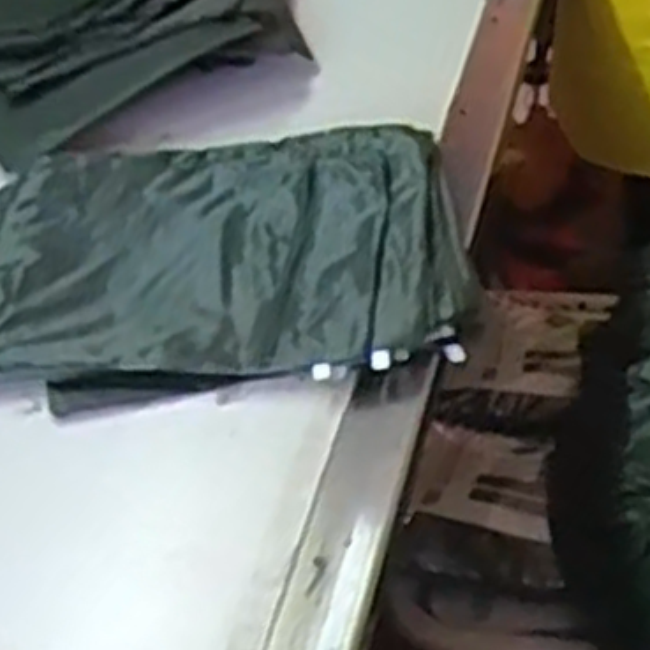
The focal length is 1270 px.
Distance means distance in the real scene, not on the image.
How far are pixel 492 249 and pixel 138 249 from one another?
142.6cm

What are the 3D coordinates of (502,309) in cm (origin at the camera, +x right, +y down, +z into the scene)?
(21.1, -1.8, 150.6)

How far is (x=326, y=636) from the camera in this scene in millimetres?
702

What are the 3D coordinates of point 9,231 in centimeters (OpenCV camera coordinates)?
(-25.7, -7.6, 104.1)

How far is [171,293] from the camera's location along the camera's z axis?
0.977m

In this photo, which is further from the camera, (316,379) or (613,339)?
(613,339)

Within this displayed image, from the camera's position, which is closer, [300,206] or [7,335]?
[7,335]

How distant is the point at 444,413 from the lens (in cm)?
141.6

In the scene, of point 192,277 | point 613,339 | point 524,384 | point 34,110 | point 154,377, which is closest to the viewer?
point 154,377

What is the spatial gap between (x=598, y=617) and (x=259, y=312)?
47.4 centimetres

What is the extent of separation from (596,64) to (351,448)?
40.99 inches

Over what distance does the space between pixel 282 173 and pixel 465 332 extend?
0.254 metres

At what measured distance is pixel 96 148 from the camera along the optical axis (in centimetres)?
113.8

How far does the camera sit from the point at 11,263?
0.983 m

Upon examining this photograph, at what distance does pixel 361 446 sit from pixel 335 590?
0.441ft

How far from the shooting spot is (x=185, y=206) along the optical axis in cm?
105.8

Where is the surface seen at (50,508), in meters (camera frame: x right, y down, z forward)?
(-0.179, 0.119, 0.819)

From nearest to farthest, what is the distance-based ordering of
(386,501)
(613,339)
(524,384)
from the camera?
(386,501)
(613,339)
(524,384)

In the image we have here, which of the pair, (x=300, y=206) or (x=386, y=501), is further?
(x=300, y=206)

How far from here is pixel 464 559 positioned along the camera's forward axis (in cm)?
125.7

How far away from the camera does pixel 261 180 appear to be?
1.088 metres

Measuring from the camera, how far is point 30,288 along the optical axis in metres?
0.945

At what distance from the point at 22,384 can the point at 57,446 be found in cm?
6.1
